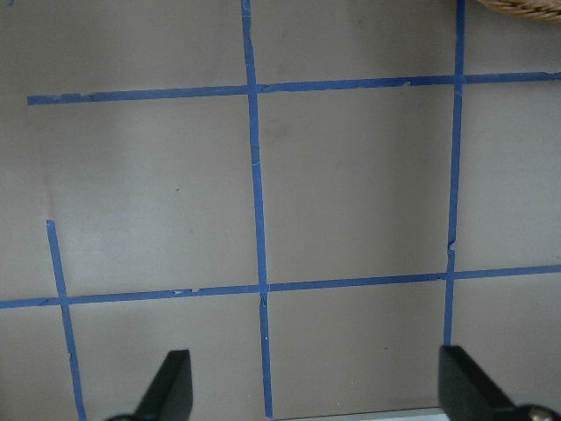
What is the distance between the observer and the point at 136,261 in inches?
19.40

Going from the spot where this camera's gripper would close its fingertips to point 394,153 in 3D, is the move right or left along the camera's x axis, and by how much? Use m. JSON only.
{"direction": "right", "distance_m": 0.119}

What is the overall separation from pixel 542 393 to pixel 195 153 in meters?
0.57

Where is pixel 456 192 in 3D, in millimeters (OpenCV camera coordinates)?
(210, -22, 493)

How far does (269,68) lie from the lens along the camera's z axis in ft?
1.49

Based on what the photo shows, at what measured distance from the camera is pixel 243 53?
448 millimetres

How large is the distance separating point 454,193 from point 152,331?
0.41m

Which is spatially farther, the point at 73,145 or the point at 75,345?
the point at 75,345

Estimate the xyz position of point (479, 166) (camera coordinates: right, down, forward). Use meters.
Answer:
(0.235, -0.053, 0.488)

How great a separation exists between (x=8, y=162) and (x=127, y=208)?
14.1 centimetres

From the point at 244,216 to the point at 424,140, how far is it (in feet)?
0.75

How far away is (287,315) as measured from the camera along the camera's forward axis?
517mm

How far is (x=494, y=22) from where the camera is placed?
453mm

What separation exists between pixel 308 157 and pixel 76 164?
26.5 centimetres

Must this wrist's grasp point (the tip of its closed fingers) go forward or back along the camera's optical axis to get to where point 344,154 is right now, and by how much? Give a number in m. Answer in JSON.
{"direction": "forward", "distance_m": 0.317}

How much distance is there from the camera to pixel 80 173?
0.47m

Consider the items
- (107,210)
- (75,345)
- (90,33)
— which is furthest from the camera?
(75,345)

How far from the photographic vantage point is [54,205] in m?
0.47

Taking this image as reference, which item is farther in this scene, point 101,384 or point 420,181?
point 101,384

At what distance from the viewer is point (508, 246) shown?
0.51m

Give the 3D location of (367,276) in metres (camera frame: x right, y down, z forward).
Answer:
(0.107, 0.083, 0.511)

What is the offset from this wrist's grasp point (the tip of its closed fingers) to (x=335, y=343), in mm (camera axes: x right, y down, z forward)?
(57, 114, 368)

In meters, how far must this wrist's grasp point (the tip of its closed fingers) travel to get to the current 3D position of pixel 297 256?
0.34

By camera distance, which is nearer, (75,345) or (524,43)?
(524,43)

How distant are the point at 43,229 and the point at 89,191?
73 millimetres

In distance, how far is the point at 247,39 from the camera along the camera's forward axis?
17.54 inches

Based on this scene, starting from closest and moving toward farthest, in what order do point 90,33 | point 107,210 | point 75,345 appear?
point 90,33 < point 107,210 < point 75,345
